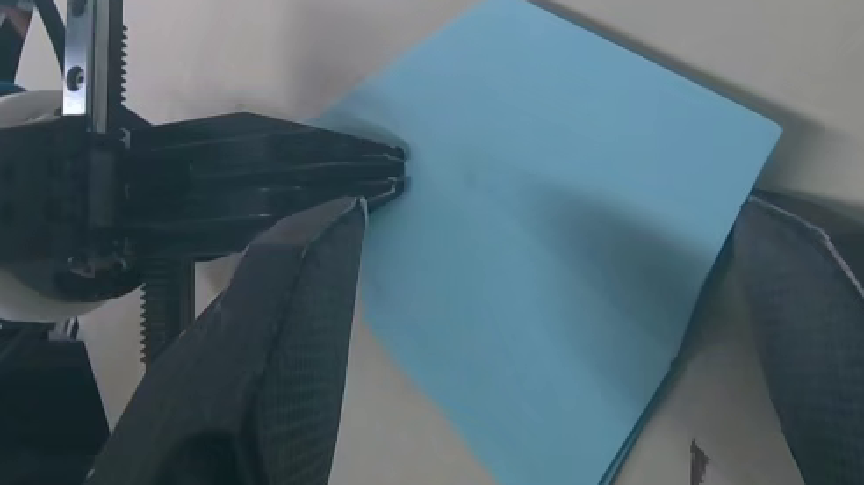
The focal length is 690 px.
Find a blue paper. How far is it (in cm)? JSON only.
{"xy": [536, 267], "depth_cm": 12.5}
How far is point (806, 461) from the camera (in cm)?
7.7
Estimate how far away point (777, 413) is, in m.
0.093
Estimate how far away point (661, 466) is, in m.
0.103
